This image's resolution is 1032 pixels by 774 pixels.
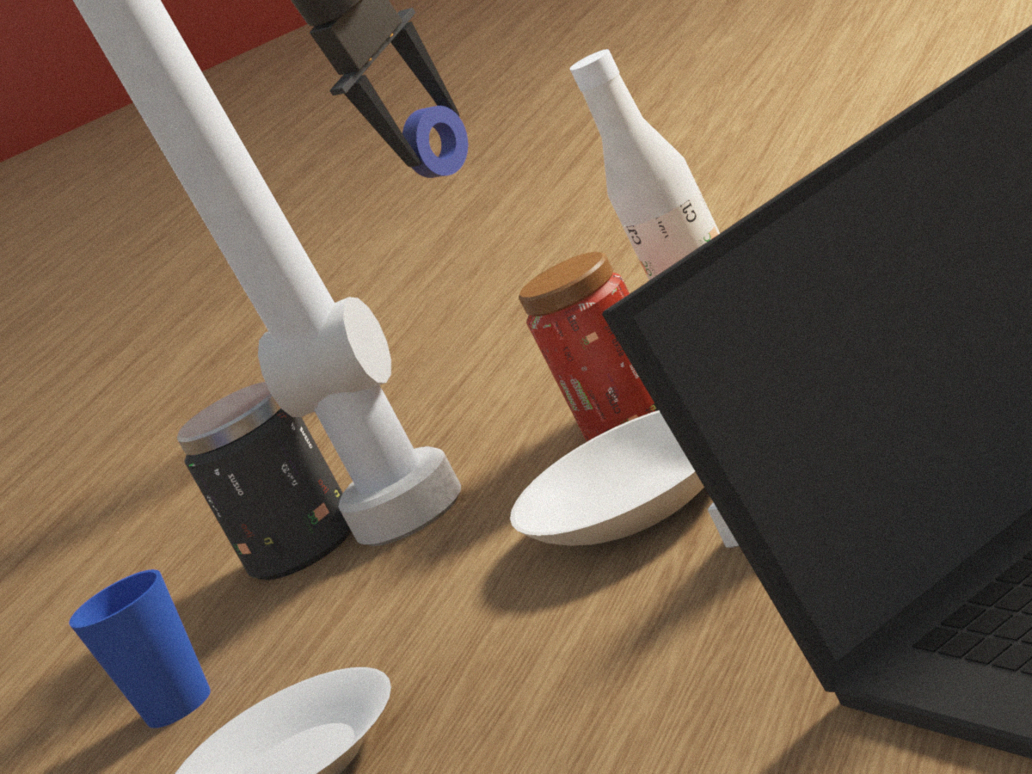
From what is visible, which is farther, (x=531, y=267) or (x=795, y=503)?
(x=531, y=267)

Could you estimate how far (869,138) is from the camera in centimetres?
108.8

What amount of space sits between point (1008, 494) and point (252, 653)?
0.59m

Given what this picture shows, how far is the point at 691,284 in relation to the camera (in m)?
1.04

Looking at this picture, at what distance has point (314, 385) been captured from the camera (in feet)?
5.06

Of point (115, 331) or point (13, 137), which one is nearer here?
point (115, 331)

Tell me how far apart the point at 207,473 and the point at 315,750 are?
349 mm

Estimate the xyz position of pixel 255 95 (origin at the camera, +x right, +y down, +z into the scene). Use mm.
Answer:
(-509, -570, 4375)

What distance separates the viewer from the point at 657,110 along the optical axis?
247.9 centimetres

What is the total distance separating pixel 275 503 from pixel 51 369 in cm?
125.2

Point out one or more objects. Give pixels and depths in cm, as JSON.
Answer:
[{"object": "cup", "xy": [144, 648], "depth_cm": 142.8}]

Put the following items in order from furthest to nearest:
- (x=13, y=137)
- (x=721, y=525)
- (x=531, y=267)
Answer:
(x=13, y=137) > (x=531, y=267) > (x=721, y=525)

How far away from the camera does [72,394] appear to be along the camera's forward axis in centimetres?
256.6

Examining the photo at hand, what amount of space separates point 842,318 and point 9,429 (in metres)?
1.65

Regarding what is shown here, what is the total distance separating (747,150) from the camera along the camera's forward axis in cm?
212.2

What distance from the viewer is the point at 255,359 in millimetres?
2289

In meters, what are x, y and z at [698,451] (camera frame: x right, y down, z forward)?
(0.085, 0.030, 1.034)

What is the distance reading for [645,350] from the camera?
1.03m
